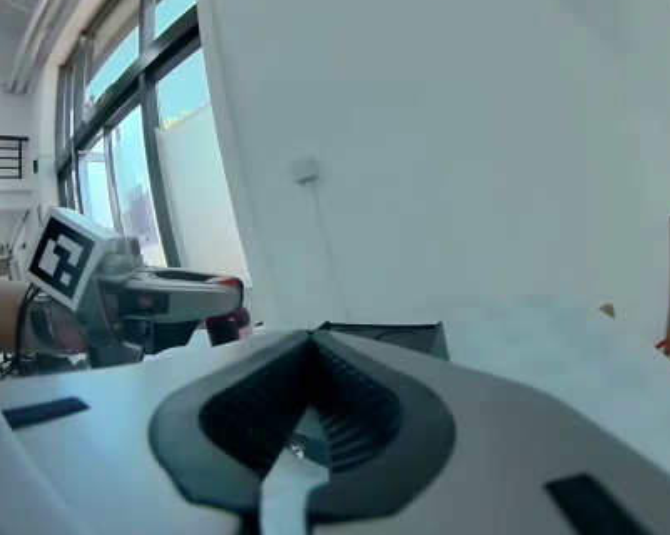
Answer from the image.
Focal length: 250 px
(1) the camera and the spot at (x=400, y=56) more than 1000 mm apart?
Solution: No.
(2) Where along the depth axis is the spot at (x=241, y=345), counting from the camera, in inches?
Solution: 4.1 in.
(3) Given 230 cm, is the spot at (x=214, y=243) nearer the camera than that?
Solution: Yes.
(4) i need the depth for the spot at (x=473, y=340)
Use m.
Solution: 0.466 m.
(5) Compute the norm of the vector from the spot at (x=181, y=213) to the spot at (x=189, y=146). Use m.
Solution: 0.470 m.
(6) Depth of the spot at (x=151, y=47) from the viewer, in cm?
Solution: 116.6 cm.
